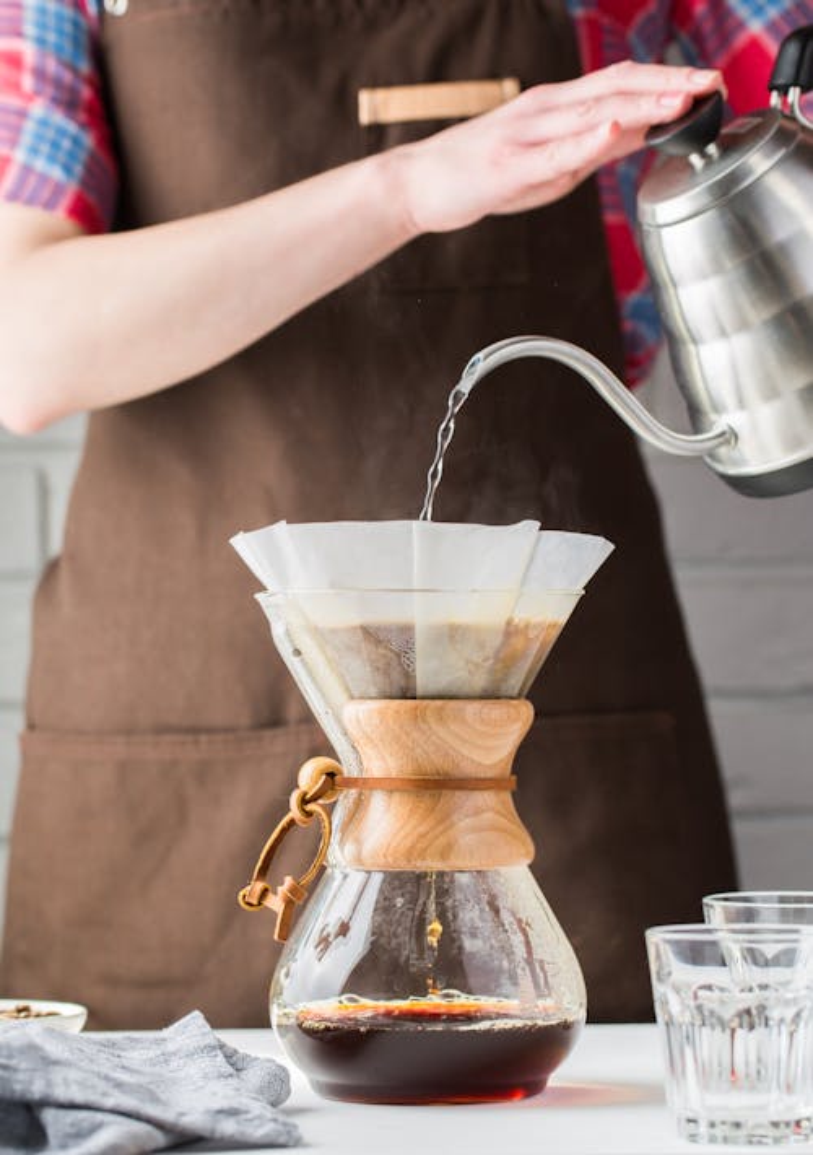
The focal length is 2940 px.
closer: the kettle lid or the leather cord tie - The leather cord tie
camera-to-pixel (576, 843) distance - 1.80 metres
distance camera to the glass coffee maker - 1.20 metres
